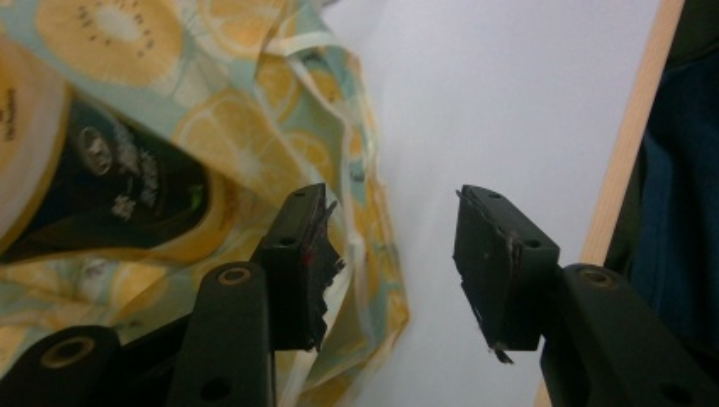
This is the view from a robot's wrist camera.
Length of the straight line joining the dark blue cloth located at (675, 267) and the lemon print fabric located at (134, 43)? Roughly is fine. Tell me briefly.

About 335 mm.

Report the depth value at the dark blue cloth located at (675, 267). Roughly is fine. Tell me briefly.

The depth is 249 mm.

